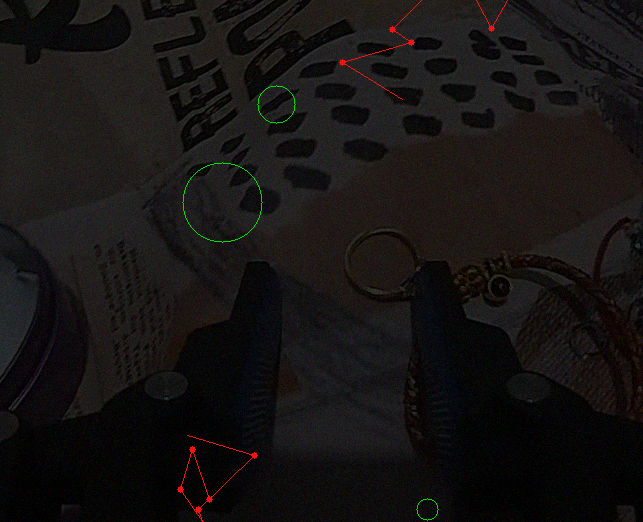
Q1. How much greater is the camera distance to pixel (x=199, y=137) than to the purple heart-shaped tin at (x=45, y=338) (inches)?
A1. about 2.0 inches

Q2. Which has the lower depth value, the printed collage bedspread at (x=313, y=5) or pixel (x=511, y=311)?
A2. pixel (x=511, y=311)

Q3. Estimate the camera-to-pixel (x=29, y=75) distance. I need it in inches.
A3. about 7.5 inches

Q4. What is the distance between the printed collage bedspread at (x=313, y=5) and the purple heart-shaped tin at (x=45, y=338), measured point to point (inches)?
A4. about 5.6 inches

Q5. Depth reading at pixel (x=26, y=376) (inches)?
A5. about 5.0 inches

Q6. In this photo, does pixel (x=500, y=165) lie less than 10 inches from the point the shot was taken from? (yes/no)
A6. yes

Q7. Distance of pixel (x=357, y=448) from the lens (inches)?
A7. about 4.6 inches

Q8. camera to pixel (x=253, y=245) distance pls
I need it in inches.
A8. about 5.4 inches

